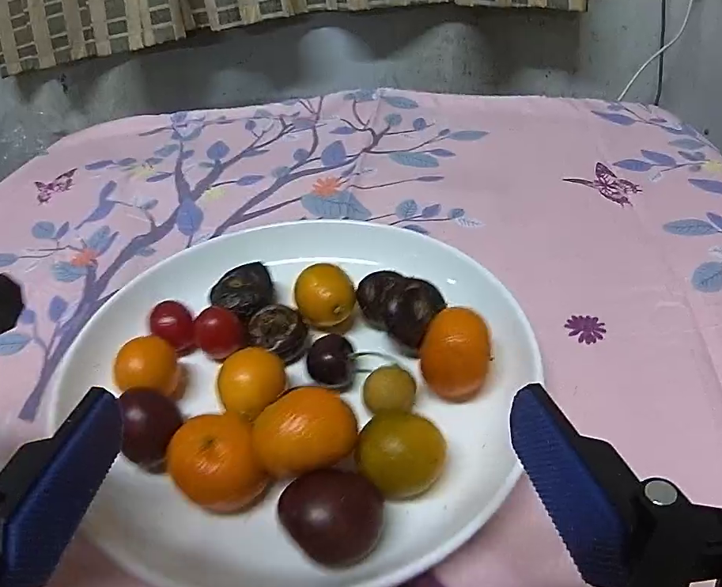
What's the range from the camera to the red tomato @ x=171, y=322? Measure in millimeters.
270 millimeters.
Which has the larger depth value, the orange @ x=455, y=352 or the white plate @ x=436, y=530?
The orange.
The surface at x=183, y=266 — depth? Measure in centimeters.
31.6 centimeters.
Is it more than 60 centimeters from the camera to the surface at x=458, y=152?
No.
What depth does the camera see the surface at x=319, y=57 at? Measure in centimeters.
96.0 centimeters.
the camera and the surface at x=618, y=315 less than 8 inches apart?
No.
